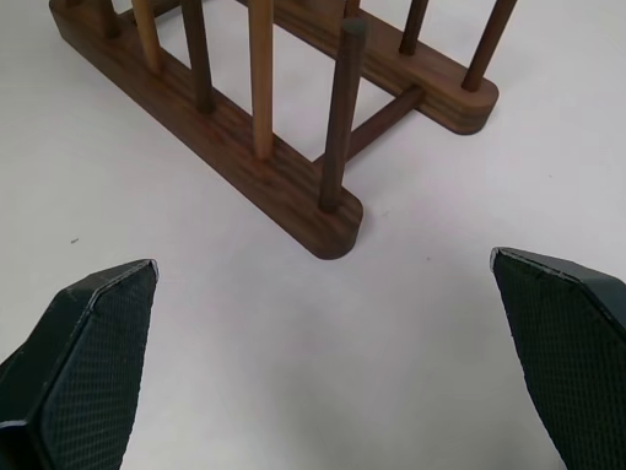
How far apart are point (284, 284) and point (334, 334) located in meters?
0.028

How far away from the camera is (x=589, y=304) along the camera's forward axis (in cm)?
7.4

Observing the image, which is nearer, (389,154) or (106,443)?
(106,443)

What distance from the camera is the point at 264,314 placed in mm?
180

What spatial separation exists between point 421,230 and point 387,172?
0.033 m

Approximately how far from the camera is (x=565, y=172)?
223 millimetres

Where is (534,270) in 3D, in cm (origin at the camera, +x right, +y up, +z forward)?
(4.0, -0.6, 9.0)

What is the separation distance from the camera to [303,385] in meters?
0.165

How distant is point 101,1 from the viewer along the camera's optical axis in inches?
8.96

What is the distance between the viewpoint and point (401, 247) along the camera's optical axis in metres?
0.200

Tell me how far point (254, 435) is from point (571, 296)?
0.365 ft

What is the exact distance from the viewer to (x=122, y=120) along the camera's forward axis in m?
0.234

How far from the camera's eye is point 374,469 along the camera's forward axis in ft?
0.495

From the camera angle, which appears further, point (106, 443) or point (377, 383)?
point (377, 383)

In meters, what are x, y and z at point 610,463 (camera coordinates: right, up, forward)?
(0.041, -0.032, 0.069)

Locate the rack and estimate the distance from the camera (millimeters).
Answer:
(259, 97), 175 millimeters

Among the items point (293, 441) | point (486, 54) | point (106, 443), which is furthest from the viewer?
point (486, 54)

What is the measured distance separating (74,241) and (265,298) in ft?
0.273
